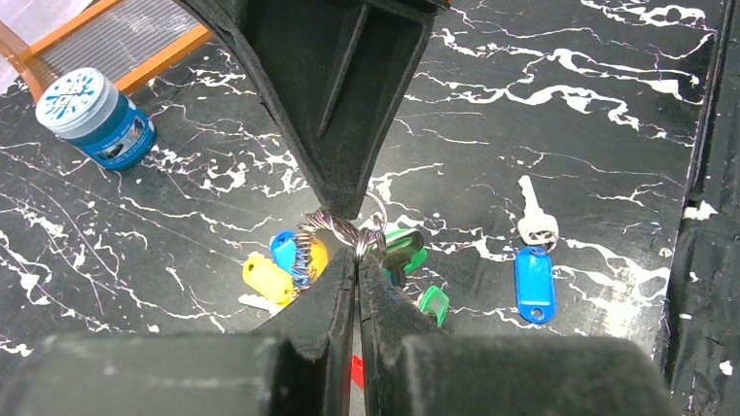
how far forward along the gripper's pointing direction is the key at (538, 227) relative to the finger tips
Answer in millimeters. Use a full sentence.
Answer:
The forward distance from the fingertips along the approach axis to the key at (538, 227) is 86mm.
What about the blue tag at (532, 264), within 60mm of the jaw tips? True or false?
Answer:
False.
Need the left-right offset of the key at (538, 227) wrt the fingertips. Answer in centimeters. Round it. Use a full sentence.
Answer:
With respect to the gripper tips, the lateral displacement of the key at (538, 227) is 12cm right.
